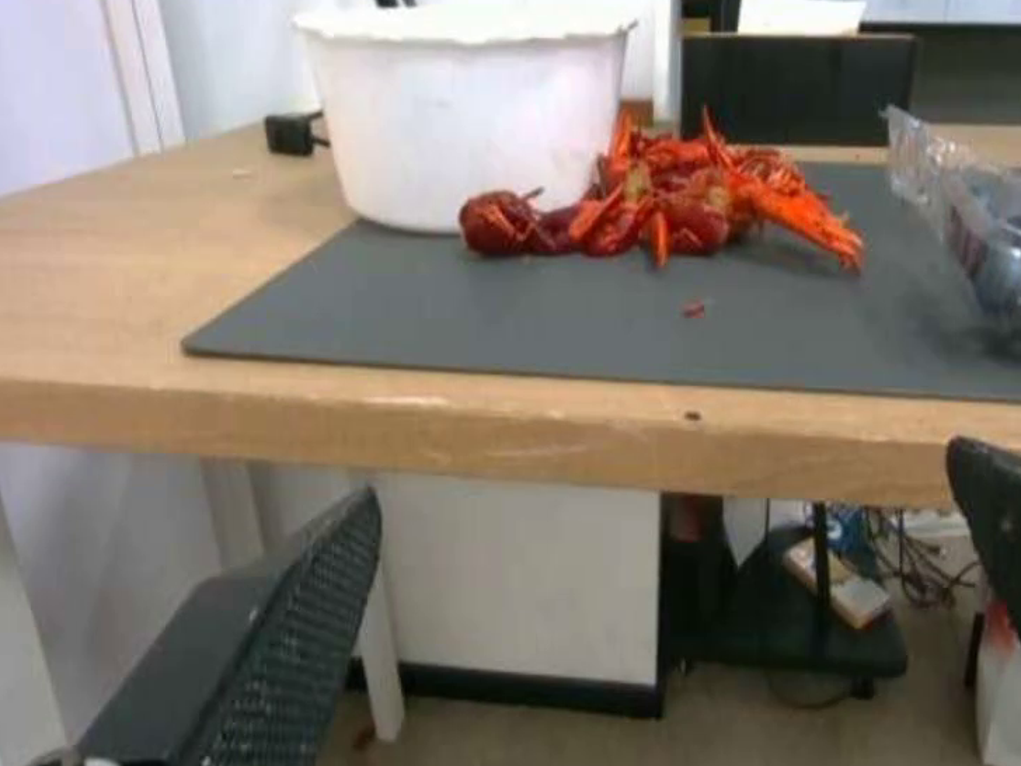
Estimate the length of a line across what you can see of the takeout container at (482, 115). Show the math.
True size ≈ 18.8 cm
Edge pixels: (327, 124), (618, 109)
Apparent size = sqrt((618 - 327)^2 + (124 - 109)^2) = 291 px
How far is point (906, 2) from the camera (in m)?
2.25
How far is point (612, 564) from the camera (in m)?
1.10
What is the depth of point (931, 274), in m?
0.37
